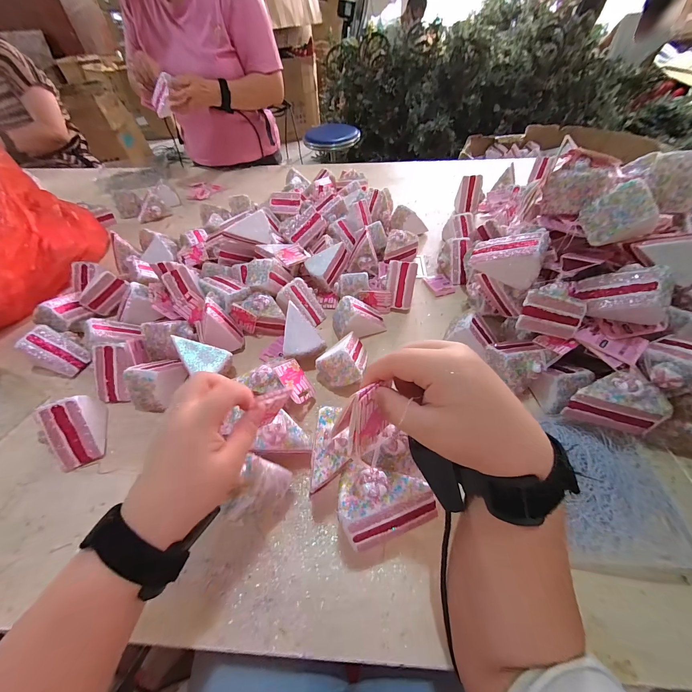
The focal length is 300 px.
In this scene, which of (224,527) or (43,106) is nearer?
(224,527)

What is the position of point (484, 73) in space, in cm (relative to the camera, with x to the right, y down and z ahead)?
(95.5, -187.9, 203.7)

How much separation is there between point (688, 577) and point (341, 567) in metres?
0.360

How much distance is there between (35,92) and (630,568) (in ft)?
6.671

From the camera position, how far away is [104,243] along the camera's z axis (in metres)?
0.693

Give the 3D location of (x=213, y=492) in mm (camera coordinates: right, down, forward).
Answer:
(-95, 106, 213)

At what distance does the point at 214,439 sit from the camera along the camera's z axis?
0.220 m

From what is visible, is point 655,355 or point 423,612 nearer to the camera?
point 423,612

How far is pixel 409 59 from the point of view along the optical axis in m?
2.124

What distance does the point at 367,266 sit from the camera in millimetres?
583

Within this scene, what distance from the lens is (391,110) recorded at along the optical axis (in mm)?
2325

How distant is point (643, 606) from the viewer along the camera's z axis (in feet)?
0.969

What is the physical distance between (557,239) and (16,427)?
83.6cm

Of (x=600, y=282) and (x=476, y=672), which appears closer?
(x=476, y=672)

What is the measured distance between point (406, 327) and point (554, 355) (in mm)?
227

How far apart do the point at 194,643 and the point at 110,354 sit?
0.379 meters

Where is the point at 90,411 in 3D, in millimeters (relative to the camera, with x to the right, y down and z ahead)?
(-350, 89, 404)

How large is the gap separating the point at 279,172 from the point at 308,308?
2.317 ft

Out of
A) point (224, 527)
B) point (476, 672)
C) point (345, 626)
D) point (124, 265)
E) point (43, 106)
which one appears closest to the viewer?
point (476, 672)

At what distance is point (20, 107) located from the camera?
1.121 m

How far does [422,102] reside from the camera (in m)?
2.213

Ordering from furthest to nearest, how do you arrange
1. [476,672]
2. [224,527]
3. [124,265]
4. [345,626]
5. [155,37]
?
1. [155,37]
2. [124,265]
3. [224,527]
4. [345,626]
5. [476,672]

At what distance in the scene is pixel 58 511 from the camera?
36.6 cm
